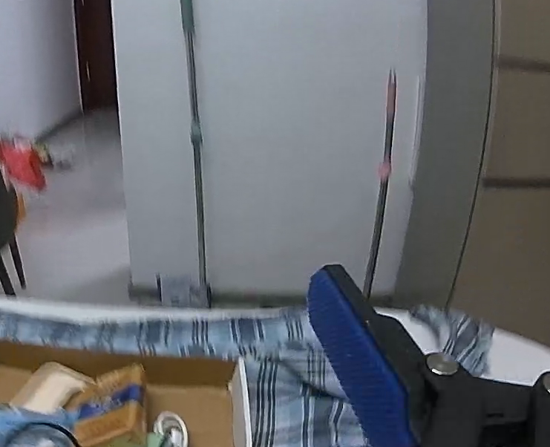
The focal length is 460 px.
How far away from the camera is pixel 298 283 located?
1.611 metres

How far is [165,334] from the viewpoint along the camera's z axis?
45.8 centimetres

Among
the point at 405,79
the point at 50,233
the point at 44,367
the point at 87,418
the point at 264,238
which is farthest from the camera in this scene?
the point at 50,233

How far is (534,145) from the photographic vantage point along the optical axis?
88.7 cm

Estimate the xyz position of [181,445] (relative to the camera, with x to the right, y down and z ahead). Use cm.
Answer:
(-5.9, 17.0, 31.4)

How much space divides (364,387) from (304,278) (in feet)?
4.966

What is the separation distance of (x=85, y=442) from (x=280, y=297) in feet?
4.531

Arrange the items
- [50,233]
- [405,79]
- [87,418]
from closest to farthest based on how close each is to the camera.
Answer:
[87,418], [405,79], [50,233]

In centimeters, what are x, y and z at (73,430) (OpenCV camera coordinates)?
(-13.9, 16.3, 29.7)

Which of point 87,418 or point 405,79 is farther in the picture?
point 405,79

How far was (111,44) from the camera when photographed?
3666 millimetres

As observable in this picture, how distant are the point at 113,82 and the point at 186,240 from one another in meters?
2.905

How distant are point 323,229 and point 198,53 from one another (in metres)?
0.688

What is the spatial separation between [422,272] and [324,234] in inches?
14.25

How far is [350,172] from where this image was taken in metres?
1.429

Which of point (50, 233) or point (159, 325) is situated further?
point (50, 233)

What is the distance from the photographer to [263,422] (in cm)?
37.4

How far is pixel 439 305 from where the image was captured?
1178 mm

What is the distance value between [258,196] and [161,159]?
1.090 feet

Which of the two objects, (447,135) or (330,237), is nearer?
(447,135)

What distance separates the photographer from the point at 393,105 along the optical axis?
1032mm

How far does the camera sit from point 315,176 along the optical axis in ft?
4.700

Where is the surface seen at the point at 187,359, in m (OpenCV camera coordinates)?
(-0.070, 0.119, 0.378)
